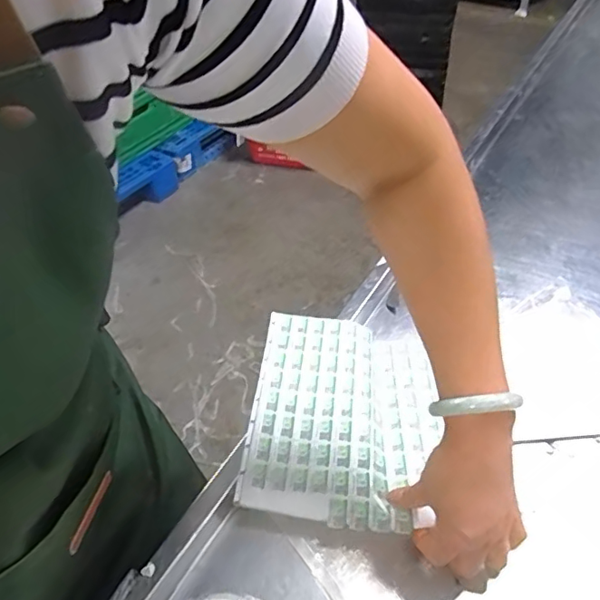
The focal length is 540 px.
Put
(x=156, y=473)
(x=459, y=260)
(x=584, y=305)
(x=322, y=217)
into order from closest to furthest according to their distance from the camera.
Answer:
1. (x=459, y=260)
2. (x=156, y=473)
3. (x=584, y=305)
4. (x=322, y=217)

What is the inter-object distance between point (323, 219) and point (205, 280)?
520 millimetres

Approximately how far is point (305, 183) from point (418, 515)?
1883 millimetres

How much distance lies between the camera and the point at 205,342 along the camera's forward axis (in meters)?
1.698

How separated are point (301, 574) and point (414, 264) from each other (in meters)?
0.297

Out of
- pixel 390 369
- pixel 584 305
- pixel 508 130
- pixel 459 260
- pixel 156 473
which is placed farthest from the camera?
pixel 508 130

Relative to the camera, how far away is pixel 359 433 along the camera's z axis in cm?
54.8

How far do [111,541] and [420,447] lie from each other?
0.311m

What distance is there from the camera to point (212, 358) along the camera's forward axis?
165.2 cm

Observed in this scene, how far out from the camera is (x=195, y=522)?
0.490 metres

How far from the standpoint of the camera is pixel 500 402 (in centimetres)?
39.5

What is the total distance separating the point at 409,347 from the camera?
657 millimetres

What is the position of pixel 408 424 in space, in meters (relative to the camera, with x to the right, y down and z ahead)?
(0.115, 0.132, 0.570)

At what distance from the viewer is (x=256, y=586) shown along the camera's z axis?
47.7 centimetres

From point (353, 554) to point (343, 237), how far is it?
161.0 cm

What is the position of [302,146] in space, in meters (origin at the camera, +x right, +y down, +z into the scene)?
(0.002, -0.106, 0.370)

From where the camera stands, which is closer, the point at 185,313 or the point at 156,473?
the point at 156,473

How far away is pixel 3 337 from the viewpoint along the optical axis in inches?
9.30

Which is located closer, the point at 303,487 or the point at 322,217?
the point at 303,487

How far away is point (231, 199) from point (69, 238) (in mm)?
2001

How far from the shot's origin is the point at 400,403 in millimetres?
594

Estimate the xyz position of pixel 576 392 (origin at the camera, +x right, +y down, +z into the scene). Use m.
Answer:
(0.322, 0.108, 0.624)

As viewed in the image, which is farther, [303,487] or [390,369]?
[390,369]
